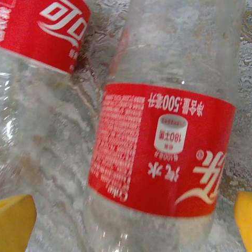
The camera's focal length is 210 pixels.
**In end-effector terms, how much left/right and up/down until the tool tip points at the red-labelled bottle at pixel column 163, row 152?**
10 mm right, 33 mm up

